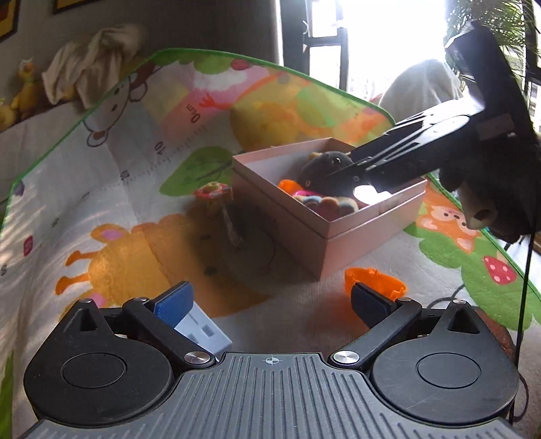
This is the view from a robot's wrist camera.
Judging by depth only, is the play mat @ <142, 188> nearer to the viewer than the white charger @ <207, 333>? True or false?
False
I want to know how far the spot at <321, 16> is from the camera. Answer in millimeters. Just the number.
2331
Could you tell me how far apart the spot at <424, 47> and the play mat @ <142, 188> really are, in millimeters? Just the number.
2438
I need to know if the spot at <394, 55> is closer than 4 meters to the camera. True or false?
True
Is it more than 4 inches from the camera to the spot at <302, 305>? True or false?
True
